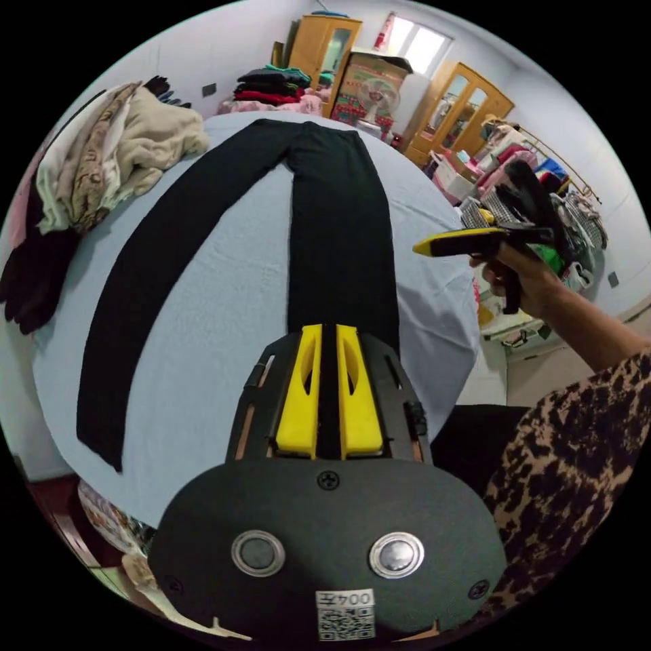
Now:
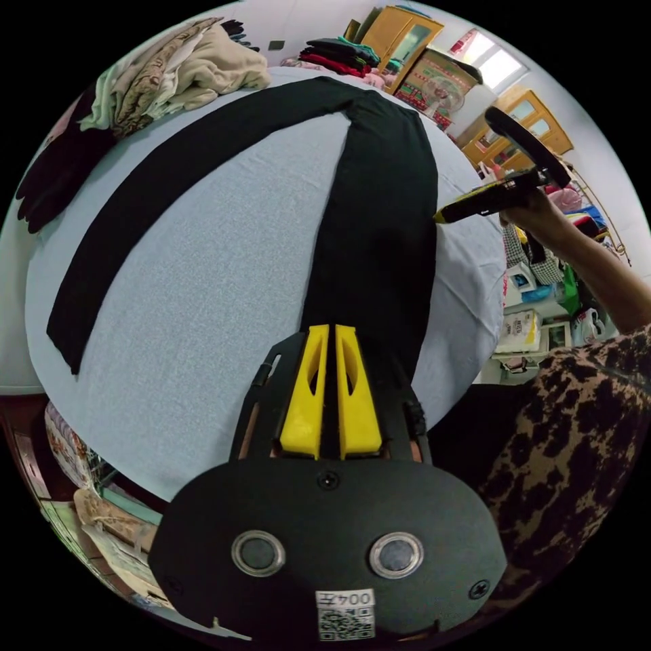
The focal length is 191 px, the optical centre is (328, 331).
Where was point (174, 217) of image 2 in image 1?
[164, 332]
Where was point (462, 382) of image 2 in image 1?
[445, 404]
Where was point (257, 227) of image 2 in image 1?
[236, 330]
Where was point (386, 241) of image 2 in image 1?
[349, 306]
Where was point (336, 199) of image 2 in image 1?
[295, 280]
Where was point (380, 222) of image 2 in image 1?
[340, 288]
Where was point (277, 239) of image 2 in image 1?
[255, 338]
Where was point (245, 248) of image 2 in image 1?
[232, 353]
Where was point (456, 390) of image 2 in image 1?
[441, 413]
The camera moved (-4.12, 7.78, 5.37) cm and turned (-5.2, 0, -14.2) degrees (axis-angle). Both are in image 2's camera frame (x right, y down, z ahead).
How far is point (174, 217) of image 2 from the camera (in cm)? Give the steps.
Match in image 1: (164, 332)
Lens distortion: too large to triangulate
Depth by eye ~ 19.5 cm
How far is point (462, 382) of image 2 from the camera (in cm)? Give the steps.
Match in image 1: (445, 404)
Lens distortion: too large to triangulate
Depth by eye ~ 27.9 cm
